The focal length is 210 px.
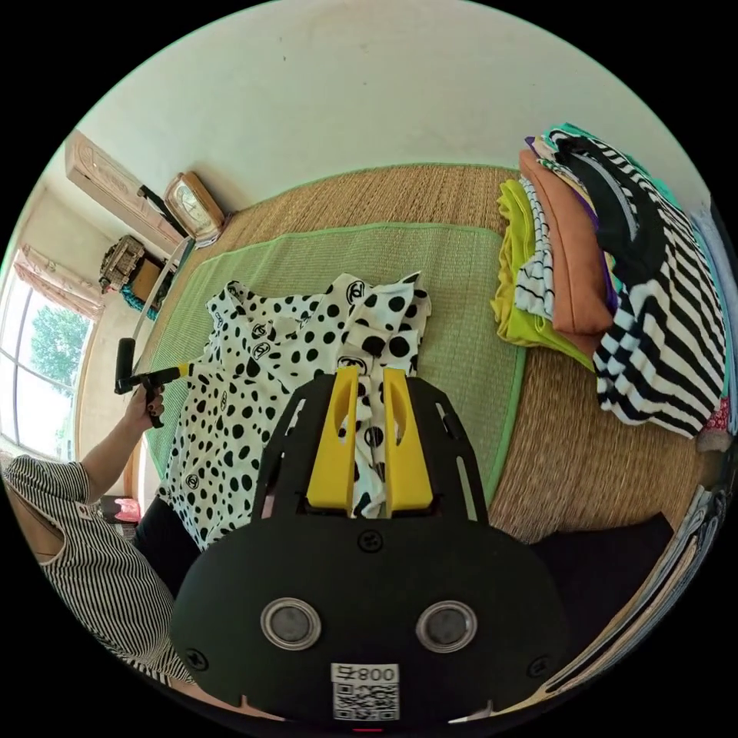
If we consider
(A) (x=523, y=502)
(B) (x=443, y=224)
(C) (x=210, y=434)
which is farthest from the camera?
(C) (x=210, y=434)

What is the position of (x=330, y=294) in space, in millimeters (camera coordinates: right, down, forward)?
(-59, -118, 300)

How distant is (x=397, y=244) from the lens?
1.065ft

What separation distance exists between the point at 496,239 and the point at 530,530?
0.396 meters

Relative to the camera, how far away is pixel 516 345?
222 millimetres

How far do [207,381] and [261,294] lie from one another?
8.93 inches

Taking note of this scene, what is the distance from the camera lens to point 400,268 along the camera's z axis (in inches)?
12.26

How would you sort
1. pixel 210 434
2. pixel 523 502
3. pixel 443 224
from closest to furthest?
pixel 523 502, pixel 443 224, pixel 210 434

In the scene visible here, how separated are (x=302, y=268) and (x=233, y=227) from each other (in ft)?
2.125

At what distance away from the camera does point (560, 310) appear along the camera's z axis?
127 mm

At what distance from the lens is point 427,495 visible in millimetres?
61

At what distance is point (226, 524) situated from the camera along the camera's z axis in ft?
0.917

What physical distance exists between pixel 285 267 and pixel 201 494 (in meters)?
0.522

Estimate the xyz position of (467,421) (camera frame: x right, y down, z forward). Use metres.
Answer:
(0.108, 0.051, 0.221)

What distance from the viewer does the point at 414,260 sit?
0.305m

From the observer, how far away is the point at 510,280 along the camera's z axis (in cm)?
21.7

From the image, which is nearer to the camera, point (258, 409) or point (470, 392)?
point (470, 392)

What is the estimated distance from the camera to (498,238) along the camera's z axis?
0.850 ft

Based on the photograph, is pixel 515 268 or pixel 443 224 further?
pixel 443 224

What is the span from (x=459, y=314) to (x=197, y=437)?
21.85 inches

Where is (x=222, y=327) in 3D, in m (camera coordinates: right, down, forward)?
(-0.324, -0.104, 0.403)

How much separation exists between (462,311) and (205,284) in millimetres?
814

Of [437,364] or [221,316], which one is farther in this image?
[221,316]
